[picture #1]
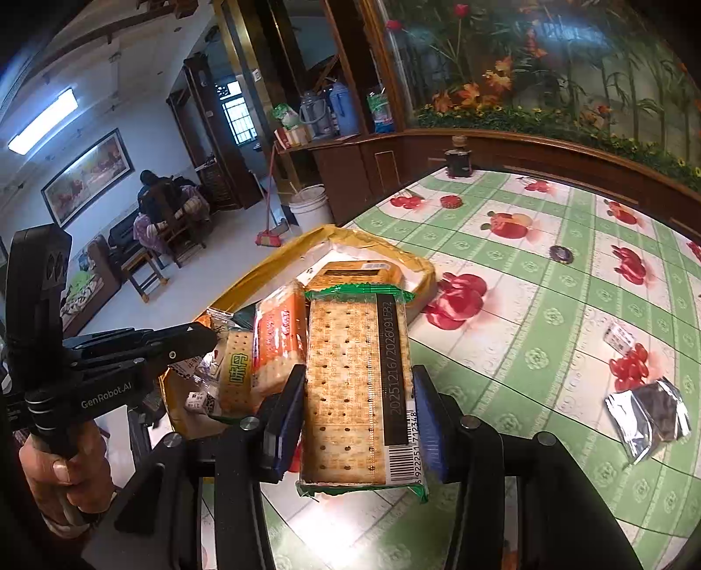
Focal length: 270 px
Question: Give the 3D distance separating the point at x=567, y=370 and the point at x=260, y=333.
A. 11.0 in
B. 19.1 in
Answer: A.

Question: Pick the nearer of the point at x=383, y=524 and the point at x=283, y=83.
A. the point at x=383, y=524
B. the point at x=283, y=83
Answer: A.

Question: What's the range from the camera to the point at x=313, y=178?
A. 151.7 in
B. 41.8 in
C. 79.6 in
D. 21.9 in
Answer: C.

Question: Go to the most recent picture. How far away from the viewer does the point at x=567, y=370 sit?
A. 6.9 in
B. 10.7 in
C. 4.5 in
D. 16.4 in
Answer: A.

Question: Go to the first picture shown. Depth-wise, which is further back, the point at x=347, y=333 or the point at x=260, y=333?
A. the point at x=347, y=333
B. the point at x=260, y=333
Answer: B.

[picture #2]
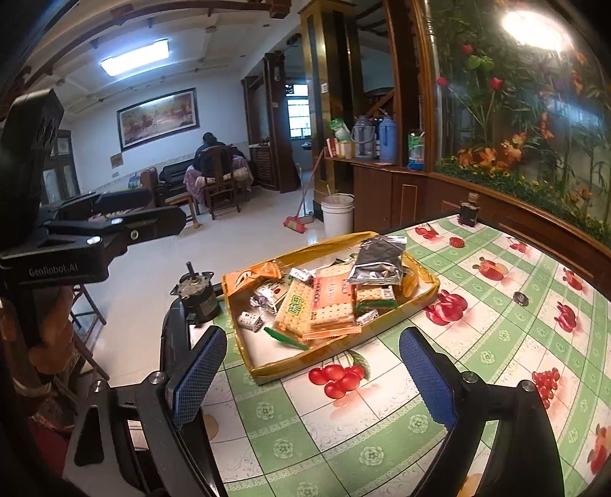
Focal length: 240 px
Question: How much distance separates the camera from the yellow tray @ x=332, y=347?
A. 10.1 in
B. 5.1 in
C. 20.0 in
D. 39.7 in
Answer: A.

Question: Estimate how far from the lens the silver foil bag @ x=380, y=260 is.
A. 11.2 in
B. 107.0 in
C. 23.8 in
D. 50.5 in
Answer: A.

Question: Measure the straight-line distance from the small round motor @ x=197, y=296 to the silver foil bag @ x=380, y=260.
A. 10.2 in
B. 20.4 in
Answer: A.

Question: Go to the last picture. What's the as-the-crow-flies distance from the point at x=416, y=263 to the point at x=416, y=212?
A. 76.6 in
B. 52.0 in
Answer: B.

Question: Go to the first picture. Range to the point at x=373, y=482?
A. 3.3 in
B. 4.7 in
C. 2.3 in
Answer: A.

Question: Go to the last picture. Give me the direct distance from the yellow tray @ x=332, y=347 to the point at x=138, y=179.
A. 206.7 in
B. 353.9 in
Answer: A.

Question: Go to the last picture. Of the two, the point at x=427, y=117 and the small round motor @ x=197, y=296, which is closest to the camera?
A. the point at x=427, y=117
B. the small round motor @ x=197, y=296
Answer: B.

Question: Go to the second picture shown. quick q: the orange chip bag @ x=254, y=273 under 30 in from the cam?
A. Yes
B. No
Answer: A.

